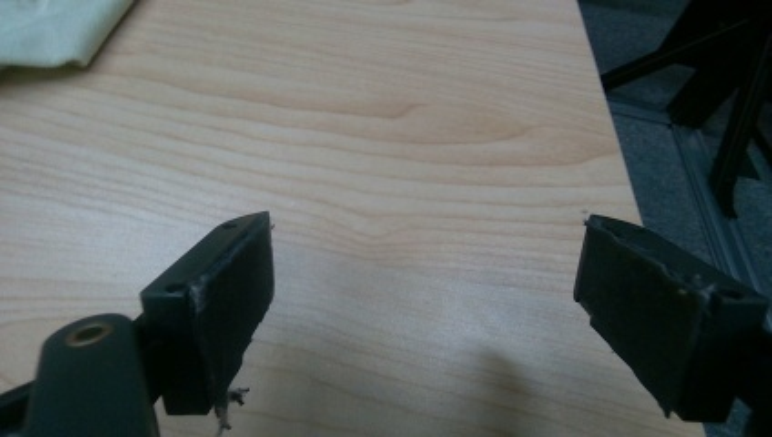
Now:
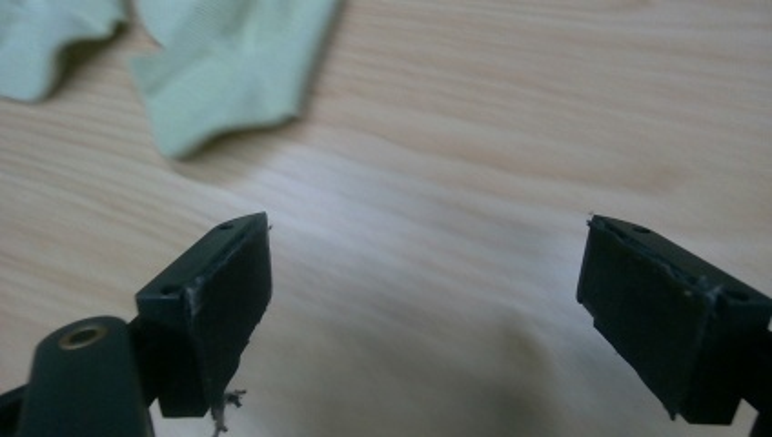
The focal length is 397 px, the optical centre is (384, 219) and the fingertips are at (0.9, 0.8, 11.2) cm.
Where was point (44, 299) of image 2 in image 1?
out of view
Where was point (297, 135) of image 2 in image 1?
[84, 82]
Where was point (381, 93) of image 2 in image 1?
[174, 53]
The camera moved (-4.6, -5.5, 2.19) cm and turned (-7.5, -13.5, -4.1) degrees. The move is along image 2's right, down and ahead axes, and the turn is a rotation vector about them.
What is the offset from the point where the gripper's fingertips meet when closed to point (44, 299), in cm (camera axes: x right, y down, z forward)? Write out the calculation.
Match in image 1: out of view, so can't triangulate
Depth by eye ≈ 13.4 cm
Right of the camera = (x - centre x) * depth / focal length = (44 - 384) * 13.4 / 397 = -11.5 cm
Down from the camera = (y - centre y) * depth / focal length = (299 - 219) * 13.4 / 397 = 2.7 cm
From the fingertips = (right, down, depth) - fingertips = (-11.5, 2.7, 13.4) - (0.9, 0.8, 11.2) = (-12.4, 1.9, 2.2) cm
Between the fingers? no
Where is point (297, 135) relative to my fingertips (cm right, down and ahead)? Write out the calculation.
Match in image 1: (84, 82)
Lens distortion: small
Corrected for the turn = (84, 82) rotated by (7.5, 13.5, 4.1) degrees = (210, 27)
Shift in y = 27 - 135 = -108 px
Pixels from centre = 27 - 219 = -192 px
Depth = (focal length * move down - pixels from centre * move ahead) / shift = (397 * (-5.5) - (-192) * 2.19) / (-108) = (-2183.5 - (-420.48)) / (-108) = -1763.02 / (-108) = 16.3 cm
Right of the camera = (x - centre x) * depth / focal length = (297 - 384) * 16.3 / 397 = -3.6 cm
Down from the camera = (y - centre y) * depth / focal length = (135 - 219) * 16.3 / 397 = -3.4 cm
From the fingertips = (right, down, depth) - fingertips = (-3.6, -3.4, 16.3) - (0.9, 0.8, 11.2) = (-4.5, -4.2, 5.1) cm
Between the fingers? no
